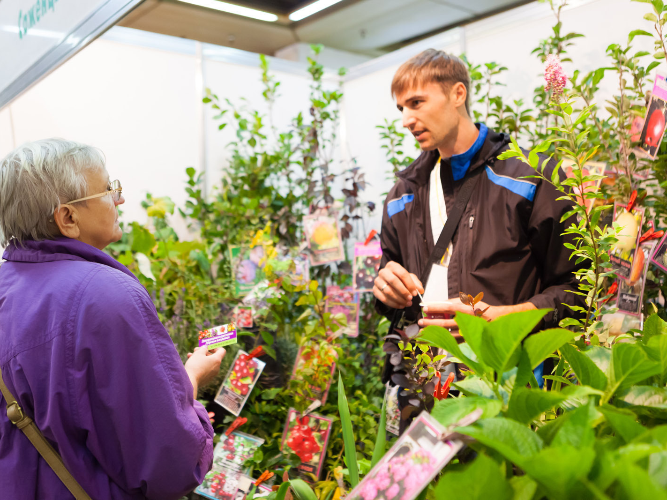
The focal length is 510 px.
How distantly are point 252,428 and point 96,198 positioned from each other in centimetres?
122

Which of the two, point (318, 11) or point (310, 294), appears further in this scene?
point (318, 11)

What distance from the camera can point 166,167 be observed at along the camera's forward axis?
9.11ft

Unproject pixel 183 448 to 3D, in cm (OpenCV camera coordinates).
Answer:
(-30, 39, 101)

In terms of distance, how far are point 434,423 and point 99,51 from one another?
8.88 ft

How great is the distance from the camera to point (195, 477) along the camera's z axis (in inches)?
41.4

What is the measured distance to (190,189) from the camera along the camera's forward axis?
271 centimetres

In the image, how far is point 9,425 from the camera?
38.7 inches

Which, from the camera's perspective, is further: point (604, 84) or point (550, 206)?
point (604, 84)

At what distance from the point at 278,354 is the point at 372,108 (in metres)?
1.63

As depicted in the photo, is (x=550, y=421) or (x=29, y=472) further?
(x=29, y=472)

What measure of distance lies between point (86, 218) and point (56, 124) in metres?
1.66

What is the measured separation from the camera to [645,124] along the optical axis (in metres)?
1.38

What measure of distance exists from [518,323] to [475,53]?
7.45 feet

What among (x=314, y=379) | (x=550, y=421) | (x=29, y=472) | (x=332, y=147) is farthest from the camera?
(x=332, y=147)

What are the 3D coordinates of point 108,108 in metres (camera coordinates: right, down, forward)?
(-1.16, -0.73, 2.60)

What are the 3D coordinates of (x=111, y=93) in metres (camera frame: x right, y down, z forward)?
(-1.15, -0.81, 2.61)

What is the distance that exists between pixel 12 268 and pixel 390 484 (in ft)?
3.19

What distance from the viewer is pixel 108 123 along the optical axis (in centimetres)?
260

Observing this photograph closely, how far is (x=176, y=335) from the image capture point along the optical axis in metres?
2.01

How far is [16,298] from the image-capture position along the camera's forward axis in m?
1.02

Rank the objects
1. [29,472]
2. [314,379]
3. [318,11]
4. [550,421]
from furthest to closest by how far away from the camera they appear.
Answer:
[318,11] → [314,379] → [29,472] → [550,421]

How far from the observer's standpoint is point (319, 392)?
1.99 meters
